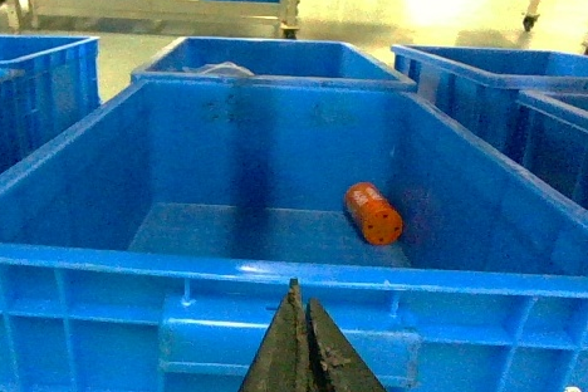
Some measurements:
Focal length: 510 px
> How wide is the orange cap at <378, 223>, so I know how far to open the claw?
0.042 metres
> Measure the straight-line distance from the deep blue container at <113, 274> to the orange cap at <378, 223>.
0.404 metres
